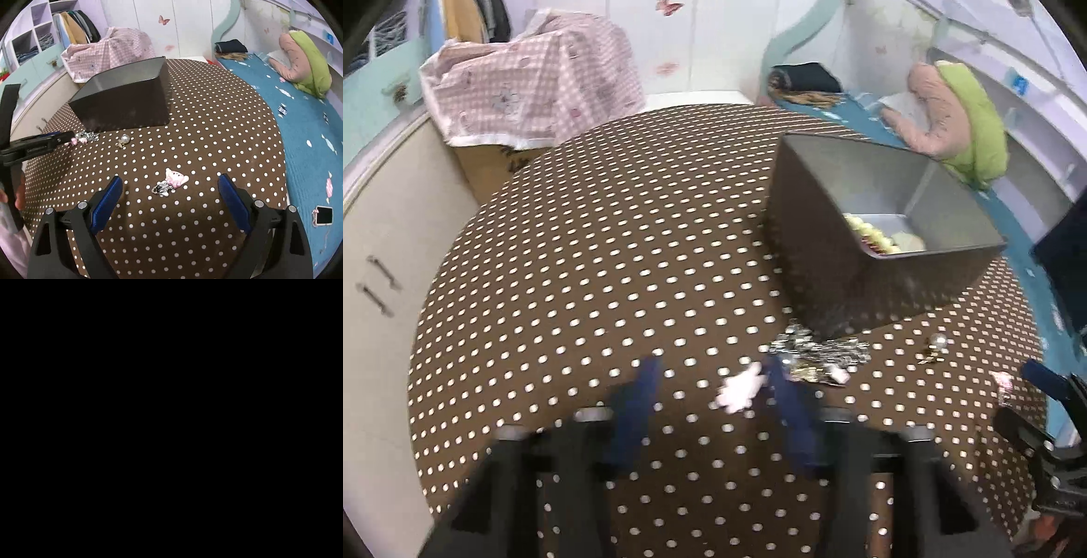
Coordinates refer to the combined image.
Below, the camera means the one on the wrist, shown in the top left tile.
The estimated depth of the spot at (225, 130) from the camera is 16 centimeters.
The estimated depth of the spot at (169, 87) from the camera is 20 centimeters.
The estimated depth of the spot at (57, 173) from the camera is 16 centimeters.
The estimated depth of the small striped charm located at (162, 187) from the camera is 12 centimeters.
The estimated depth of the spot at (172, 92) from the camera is 23 centimeters.
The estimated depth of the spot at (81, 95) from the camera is 15 centimeters.
